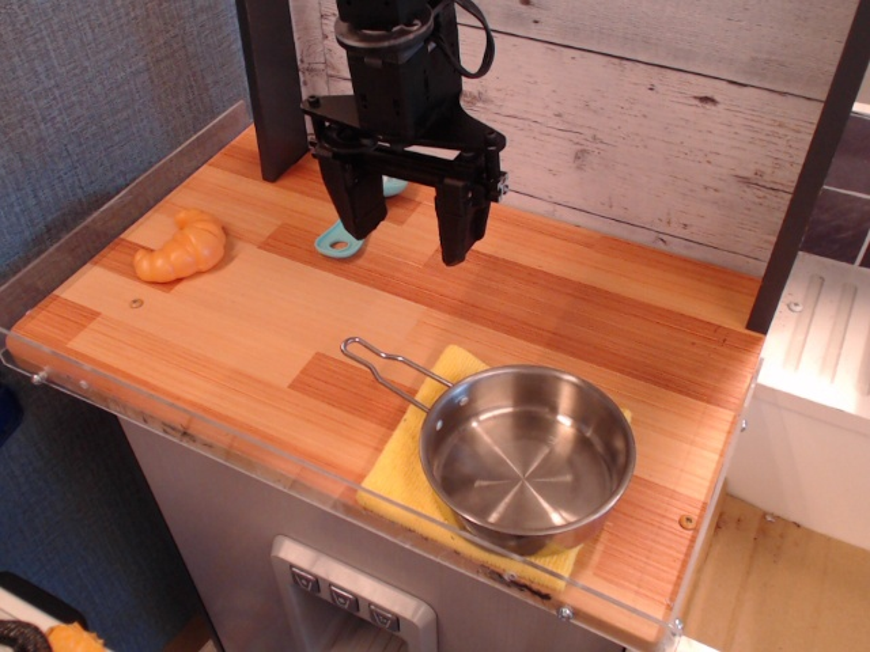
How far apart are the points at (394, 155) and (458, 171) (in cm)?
3.7
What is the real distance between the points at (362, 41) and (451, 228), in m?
0.091
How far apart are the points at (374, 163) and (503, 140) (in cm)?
6.8
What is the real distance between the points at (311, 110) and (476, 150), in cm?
8.4
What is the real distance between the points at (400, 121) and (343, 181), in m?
0.051
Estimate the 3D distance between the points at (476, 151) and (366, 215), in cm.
8.6
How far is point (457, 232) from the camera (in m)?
0.369
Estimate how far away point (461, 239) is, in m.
0.371
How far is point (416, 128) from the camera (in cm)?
34.9
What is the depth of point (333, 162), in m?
0.379
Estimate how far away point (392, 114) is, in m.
0.345
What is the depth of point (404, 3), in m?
0.312
